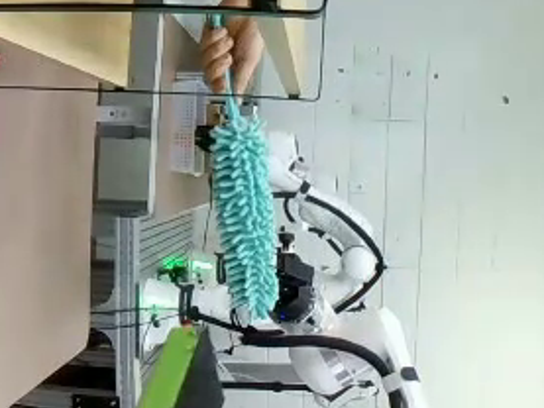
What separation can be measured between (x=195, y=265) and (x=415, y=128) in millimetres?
1546

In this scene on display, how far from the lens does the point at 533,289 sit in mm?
3604

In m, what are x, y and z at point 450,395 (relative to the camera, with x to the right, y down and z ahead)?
(0.957, 1.057, 3.715)

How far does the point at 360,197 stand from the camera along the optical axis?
3712 millimetres

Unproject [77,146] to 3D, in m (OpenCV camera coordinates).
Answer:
(-0.292, -0.083, 1.038)

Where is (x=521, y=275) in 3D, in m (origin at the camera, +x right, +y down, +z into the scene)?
(1.313, 0.396, 3.610)

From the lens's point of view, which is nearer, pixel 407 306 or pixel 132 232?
pixel 132 232

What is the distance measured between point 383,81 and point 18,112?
3015 mm

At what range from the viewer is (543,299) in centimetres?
359.8

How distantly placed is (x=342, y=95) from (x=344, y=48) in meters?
0.25

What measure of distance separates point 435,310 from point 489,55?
1.38 metres

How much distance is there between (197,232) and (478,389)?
71.97 inches

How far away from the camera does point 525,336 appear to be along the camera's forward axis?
3625 mm

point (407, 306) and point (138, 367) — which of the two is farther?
point (407, 306)

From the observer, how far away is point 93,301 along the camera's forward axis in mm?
2147

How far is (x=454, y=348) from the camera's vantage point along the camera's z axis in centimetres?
368.9

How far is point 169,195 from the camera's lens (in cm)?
220.3

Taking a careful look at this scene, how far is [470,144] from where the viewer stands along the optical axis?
3.61 m

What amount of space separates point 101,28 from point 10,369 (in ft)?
1.48

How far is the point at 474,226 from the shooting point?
363.4 cm
